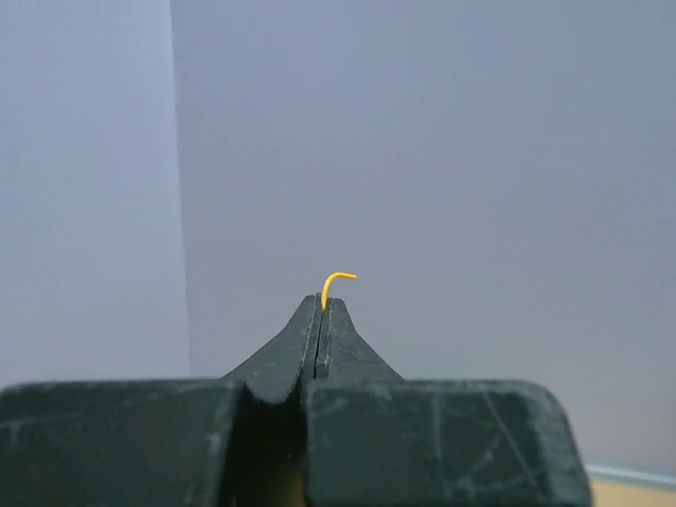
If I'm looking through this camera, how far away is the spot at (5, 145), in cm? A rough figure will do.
Somewhere near 27 centimeters.
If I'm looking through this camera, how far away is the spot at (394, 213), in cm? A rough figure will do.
Somewhere near 57 centimeters.
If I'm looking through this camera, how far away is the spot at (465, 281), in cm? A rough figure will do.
Somewhere near 62 centimeters.
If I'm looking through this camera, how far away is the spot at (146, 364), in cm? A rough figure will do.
Somewhere near 54 centimeters.
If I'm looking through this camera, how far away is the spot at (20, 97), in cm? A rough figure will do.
Somewhere near 27 centimeters.
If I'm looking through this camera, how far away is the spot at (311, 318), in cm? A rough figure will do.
Somewhere near 12 centimeters.
